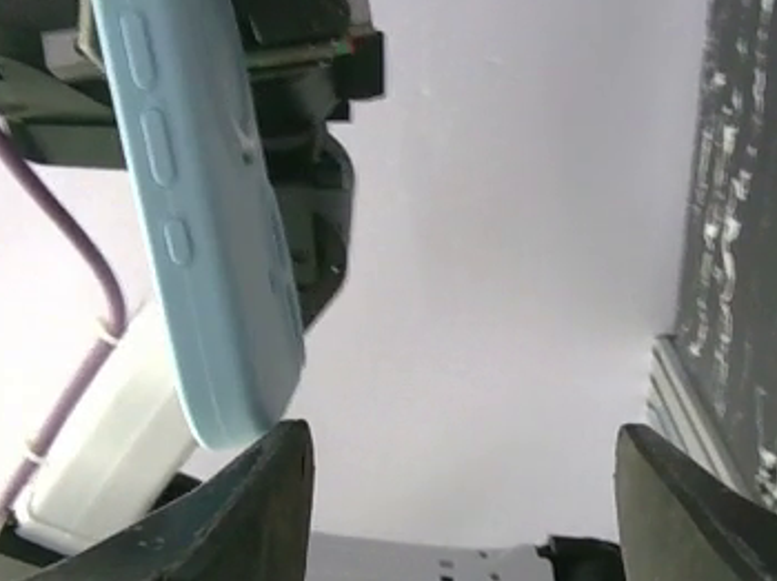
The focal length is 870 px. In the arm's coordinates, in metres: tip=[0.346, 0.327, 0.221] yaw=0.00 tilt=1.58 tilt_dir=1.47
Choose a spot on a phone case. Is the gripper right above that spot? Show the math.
Phone case: pixel (172, 49)
Going straight down, the gripper lands: right of the image
Offset right in the image ≈ 0.058 m (as if seen from straight overhead; perspective puts the point's pixel left of the landing spot)
Offset up in the image ≈ 0.025 m
Image right, in the arm's axes = (cos(yaw), sin(yaw)) = (cos(0.00), sin(0.00)) = (1.000, 0.000)
Image up, in the arm's axes = (-sin(yaw), cos(yaw)) = (0.000, 1.000)
Move = offset right * image right + offset up * image up = 0.058 * (1.000, 0.000) + 0.025 * (0.000, 1.000) = (0.058, 0.025) m
Target = tip + move = (0.346, 0.327) + (0.058, 0.025) = (0.404, 0.352) m
Length of the move = sqrt(0.058^2 + 0.025^2) = 0.063 m
Lined up (within 0.02 m)? 0.063 >= 0.02, so no
